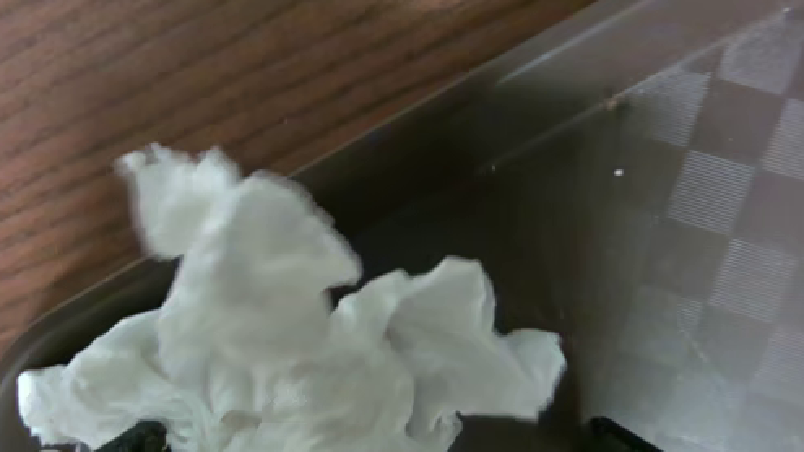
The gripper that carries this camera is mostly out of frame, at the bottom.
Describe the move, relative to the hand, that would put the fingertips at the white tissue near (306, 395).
0.4 inches to the left, then 0.5 inches up, then 0.0 inches forward
